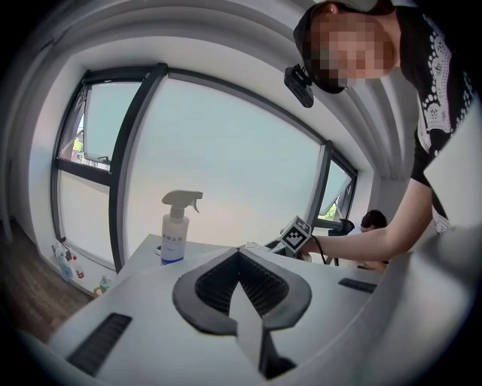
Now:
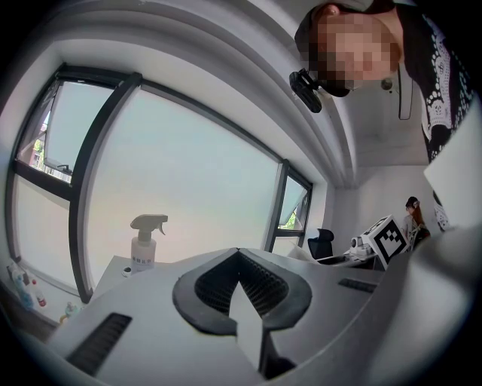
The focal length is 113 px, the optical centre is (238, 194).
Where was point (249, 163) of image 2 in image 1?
[289, 144]
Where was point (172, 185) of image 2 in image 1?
[209, 167]
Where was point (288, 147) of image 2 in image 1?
[332, 127]
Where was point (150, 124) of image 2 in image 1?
[183, 109]
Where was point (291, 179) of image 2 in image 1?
[335, 163]
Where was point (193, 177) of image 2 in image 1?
[229, 159]
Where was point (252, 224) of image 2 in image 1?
[290, 211]
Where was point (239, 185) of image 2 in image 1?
[278, 168]
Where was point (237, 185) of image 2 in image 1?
[276, 169]
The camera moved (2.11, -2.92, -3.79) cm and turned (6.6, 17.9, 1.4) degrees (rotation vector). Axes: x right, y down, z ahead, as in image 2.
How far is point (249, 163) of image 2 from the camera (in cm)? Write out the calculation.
Same point in image 1: (289, 144)
Lens distortion: small
Corrected for the turn = (289, 144) rotated by (-6.6, -17.9, -1.4) degrees = (249, 162)
Parallax in y = 162 − 163 = -1 px, too small to triangulate
Depth by eye ≈ 108.9 cm
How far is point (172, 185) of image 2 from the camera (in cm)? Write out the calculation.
Same point in image 1: (209, 167)
Lens distortion: too large to triangulate
Depth by eye ≈ 71.6 cm
